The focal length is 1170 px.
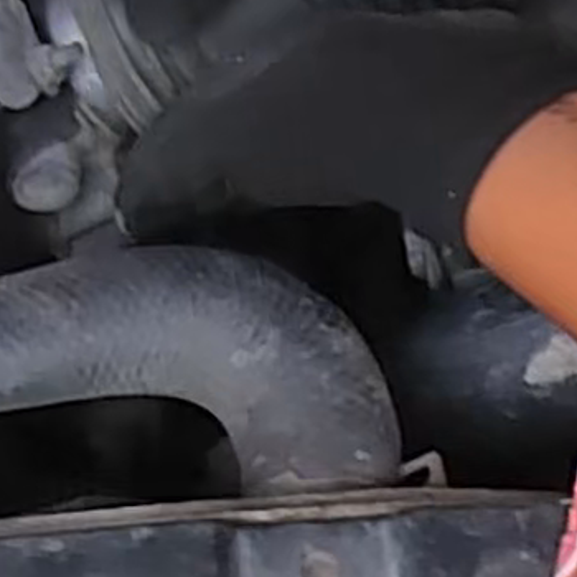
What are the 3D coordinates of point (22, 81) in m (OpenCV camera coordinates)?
(-0.077, -0.060, 0.343)

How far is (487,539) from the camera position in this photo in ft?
0.77

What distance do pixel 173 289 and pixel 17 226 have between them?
11.0 cm

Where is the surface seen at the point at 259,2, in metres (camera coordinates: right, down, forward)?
(-0.009, -0.080, 0.342)

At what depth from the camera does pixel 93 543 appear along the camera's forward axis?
8.99 inches

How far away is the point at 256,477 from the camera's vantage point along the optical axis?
279mm

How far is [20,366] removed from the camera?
289 millimetres

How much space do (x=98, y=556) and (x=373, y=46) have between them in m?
0.16

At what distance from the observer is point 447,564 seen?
0.757ft

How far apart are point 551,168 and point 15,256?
205 mm

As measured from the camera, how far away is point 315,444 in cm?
27.6

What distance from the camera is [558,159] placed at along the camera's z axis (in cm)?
27.2

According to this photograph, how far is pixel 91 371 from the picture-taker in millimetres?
295

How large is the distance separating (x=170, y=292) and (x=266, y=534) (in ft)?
0.28

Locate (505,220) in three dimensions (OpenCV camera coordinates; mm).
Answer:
(49, -15, 275)

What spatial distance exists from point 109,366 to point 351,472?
0.226 feet

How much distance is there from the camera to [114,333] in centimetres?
29.6
